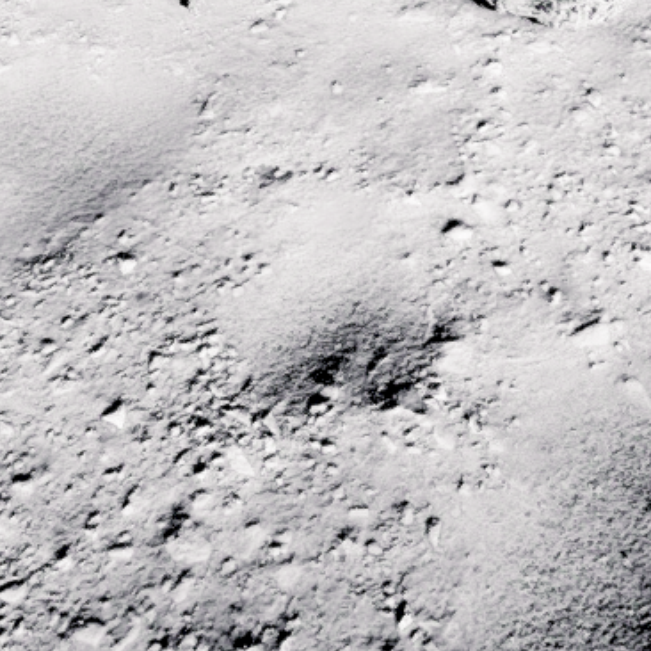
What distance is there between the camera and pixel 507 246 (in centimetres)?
208

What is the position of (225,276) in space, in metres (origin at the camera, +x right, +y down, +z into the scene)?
(-0.36, -0.18, 1.98)

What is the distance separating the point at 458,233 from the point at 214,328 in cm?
94

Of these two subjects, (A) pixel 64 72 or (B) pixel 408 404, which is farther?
(A) pixel 64 72

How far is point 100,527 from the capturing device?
1.70m

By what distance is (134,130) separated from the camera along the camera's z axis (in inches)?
85.4

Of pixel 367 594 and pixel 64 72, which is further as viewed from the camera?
pixel 64 72

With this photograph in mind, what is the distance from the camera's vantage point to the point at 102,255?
198cm

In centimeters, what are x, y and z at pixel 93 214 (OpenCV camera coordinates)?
(-88, -42, 203)

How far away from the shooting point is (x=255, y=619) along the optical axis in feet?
5.35

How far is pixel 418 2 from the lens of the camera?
8.14ft

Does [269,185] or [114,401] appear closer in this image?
[114,401]

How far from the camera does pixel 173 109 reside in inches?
87.2

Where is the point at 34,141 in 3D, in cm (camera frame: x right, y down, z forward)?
(-118, -75, 213)

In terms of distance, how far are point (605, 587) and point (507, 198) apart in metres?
1.24

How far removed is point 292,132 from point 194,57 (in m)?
0.60

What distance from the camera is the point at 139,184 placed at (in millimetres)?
2087

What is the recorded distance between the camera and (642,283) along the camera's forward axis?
206 centimetres

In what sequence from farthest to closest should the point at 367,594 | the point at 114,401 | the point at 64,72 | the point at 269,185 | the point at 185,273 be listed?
1. the point at 64,72
2. the point at 269,185
3. the point at 185,273
4. the point at 114,401
5. the point at 367,594

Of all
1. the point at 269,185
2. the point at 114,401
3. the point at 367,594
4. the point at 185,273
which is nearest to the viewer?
the point at 367,594

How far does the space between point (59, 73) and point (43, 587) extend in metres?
1.94

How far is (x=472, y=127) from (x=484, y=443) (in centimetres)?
122

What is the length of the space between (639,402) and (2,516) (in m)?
1.94
